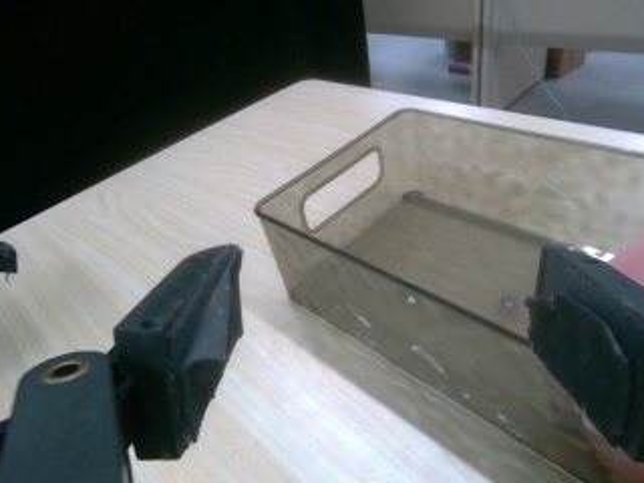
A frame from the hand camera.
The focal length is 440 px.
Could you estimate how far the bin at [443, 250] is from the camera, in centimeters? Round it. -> 32 centimetres.
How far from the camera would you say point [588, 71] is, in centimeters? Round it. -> 206 centimetres.
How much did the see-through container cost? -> Can't tell from the photo.
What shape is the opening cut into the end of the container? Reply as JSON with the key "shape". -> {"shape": "elongated rounded rectangle"}
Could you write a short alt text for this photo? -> A robot gripper's dark fingers reach toward a translucent plastic container on a light wooden table.
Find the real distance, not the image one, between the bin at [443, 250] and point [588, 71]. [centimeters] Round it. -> 229 centimetres.
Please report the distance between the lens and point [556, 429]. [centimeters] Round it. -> 17 centimetres.
